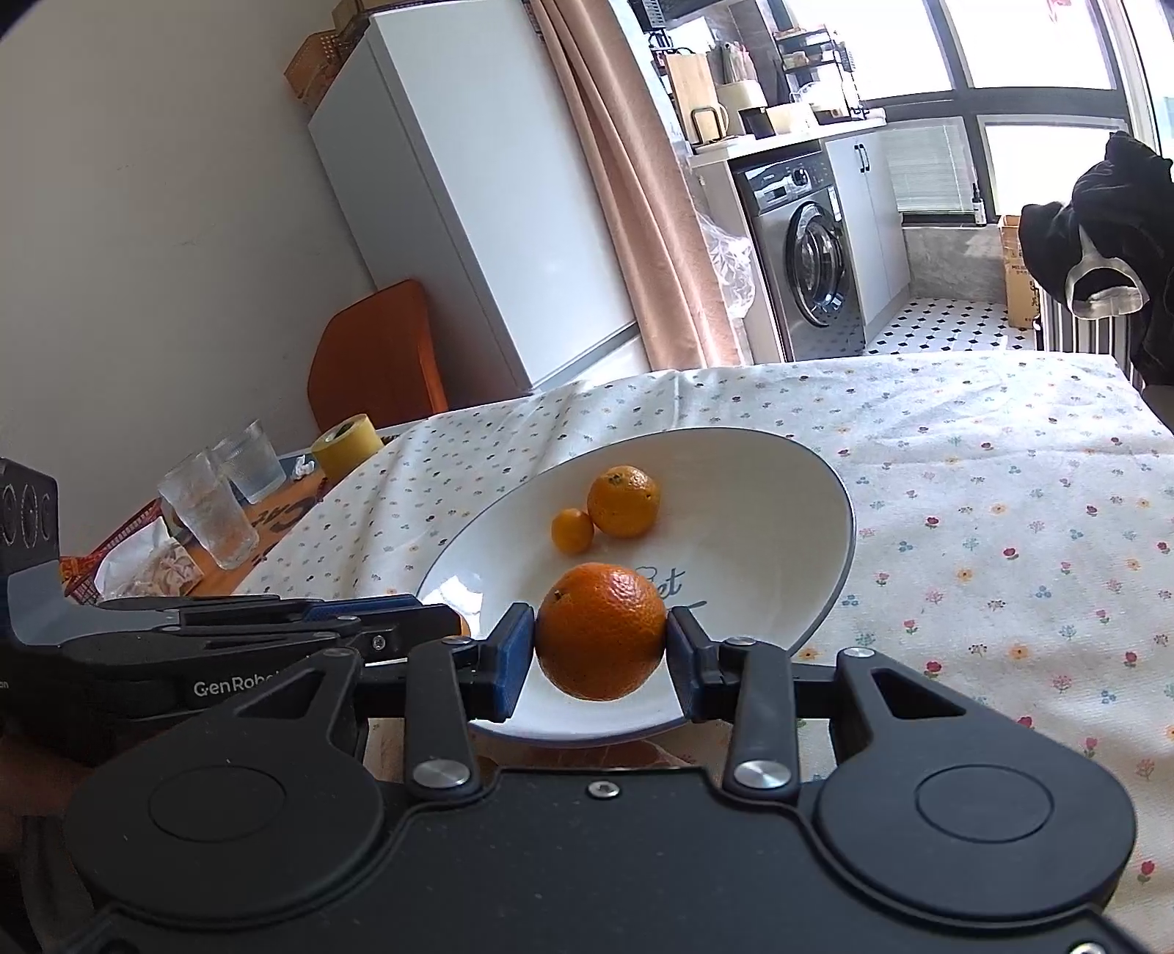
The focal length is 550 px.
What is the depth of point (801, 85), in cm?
200.4
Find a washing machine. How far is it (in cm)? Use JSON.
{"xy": [789, 190], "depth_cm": 149.6}
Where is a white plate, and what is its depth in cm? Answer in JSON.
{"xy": [752, 538], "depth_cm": 25.8}
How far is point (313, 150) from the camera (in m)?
1.11
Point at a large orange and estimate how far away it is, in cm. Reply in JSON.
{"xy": [601, 621], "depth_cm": 12.8}
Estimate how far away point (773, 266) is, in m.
1.50
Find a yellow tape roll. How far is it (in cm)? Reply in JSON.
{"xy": [352, 442], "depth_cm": 56.3}
